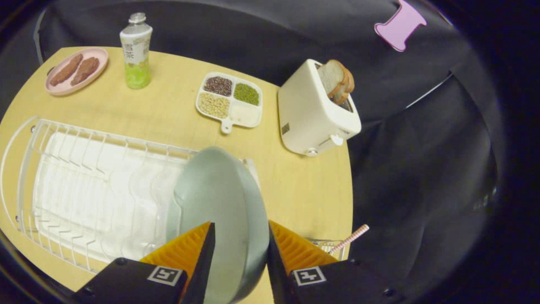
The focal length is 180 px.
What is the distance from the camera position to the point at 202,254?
87 millimetres

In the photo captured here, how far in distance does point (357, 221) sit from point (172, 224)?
818 mm

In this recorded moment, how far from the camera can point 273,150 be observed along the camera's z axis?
1.517 ft

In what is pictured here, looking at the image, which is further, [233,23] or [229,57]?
[229,57]

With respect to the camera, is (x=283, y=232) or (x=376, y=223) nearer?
(x=283, y=232)

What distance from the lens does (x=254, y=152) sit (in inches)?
16.98

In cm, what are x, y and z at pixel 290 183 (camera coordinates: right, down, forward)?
(5.5, 9.2, 45.3)

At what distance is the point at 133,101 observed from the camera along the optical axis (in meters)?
0.308

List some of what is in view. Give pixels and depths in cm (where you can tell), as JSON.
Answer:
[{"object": "wooden bench", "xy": [303, 183], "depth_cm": 47.7}, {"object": "pale green plate", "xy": [220, 216]}, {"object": "bottle", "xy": [136, 50], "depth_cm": 20.4}, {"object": "pink dish", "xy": [77, 71]}, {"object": "striped handle", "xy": [350, 238], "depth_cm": 26.7}, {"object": "toaster", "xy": [315, 111], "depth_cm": 35.9}]

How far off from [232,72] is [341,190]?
557 millimetres

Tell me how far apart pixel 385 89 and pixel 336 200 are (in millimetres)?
537

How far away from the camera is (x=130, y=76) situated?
0.881 feet

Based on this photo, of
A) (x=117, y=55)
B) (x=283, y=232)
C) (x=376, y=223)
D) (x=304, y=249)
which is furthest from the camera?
(x=376, y=223)

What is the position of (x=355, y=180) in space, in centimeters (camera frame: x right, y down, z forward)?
(45.4, 16.6, 84.9)

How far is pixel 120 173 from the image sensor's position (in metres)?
0.239

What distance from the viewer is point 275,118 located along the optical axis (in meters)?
0.515

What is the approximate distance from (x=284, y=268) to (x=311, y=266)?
0.59 inches

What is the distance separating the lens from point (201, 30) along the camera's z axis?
373 millimetres
